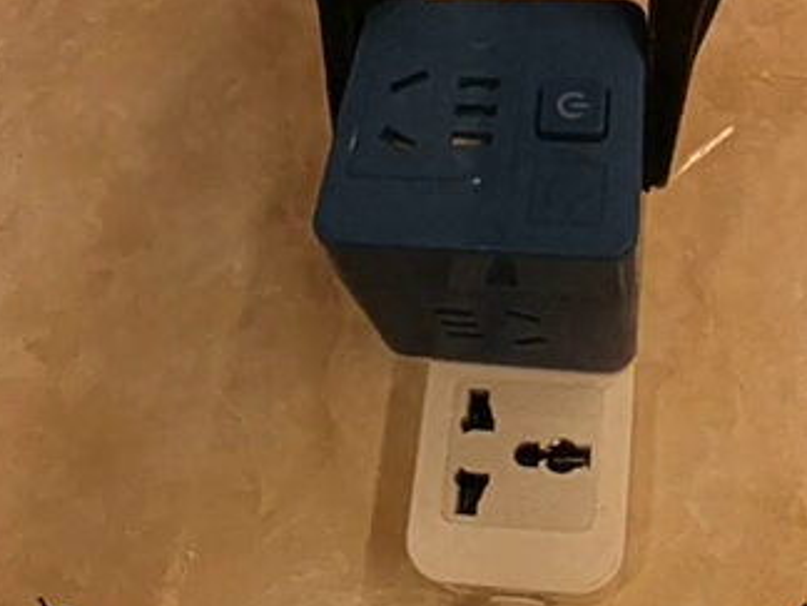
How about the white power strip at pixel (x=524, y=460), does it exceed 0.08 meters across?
no
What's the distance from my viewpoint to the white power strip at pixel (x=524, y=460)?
0.191 meters
